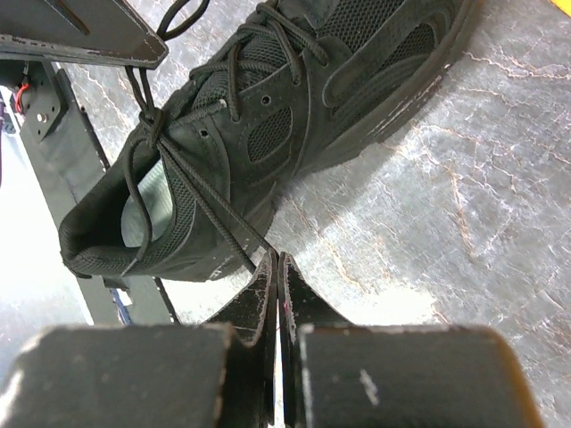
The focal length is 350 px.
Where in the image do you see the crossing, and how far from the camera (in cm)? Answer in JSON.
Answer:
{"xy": [153, 125], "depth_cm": 15.9}

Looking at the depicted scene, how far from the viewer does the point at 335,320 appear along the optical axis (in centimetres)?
8.0

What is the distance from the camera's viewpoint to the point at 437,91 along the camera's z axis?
199mm

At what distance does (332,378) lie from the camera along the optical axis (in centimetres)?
3.2

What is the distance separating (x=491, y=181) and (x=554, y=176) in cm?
2.8

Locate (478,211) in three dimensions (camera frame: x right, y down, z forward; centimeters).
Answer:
(10.8, -0.2, 19.2)

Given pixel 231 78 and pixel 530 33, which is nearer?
pixel 231 78

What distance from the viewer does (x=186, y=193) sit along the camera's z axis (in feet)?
0.565

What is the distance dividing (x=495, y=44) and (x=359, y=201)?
0.367 feet

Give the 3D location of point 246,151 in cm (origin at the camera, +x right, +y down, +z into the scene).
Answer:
(-1.7, -3.0, 16.4)

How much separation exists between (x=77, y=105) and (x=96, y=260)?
0.894 feet

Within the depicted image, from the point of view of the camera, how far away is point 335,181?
233mm

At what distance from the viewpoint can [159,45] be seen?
0.573 feet

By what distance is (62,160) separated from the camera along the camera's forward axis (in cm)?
39.9

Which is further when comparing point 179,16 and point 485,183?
point 179,16

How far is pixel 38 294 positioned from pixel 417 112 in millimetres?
483

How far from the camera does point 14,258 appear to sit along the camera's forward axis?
468mm

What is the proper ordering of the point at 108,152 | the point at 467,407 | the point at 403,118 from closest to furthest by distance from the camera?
the point at 467,407
the point at 403,118
the point at 108,152
